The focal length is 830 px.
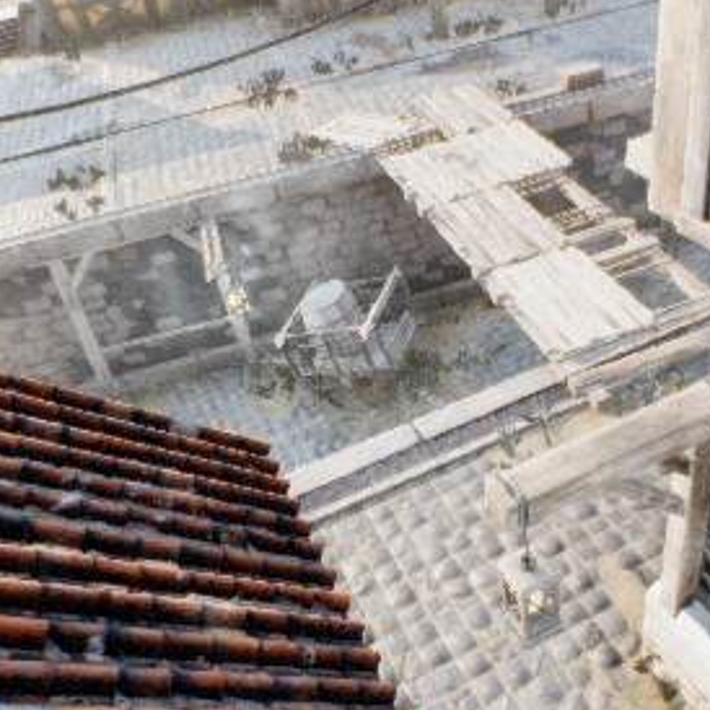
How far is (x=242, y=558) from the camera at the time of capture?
3929mm

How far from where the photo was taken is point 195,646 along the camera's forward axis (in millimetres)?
3261

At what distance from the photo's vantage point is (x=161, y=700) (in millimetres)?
2989

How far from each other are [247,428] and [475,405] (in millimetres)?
6618

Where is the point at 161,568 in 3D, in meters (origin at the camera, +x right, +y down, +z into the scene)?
(-0.82, 0.93, 3.54)

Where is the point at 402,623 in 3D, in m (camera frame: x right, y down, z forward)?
(0.45, 2.46, 7.39)

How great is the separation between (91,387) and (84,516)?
43.1 feet

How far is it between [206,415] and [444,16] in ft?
34.6

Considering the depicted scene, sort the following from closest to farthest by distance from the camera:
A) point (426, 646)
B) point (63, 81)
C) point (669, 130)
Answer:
point (669, 130), point (426, 646), point (63, 81)

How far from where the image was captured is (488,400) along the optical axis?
30.6ft

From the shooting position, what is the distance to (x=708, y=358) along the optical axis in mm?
9429

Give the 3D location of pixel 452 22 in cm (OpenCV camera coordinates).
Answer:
(238, -791, 2040)

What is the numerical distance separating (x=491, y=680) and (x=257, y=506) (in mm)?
3415

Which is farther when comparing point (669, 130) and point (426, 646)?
point (426, 646)

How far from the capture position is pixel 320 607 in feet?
13.1

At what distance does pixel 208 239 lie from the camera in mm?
14347

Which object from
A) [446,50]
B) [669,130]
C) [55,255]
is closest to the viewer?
[669,130]

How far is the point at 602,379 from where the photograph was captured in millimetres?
9195

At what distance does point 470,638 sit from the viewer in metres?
7.13

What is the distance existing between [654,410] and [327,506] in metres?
4.58

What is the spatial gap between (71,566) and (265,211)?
12.7 m

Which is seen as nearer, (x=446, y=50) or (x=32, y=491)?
(x=32, y=491)
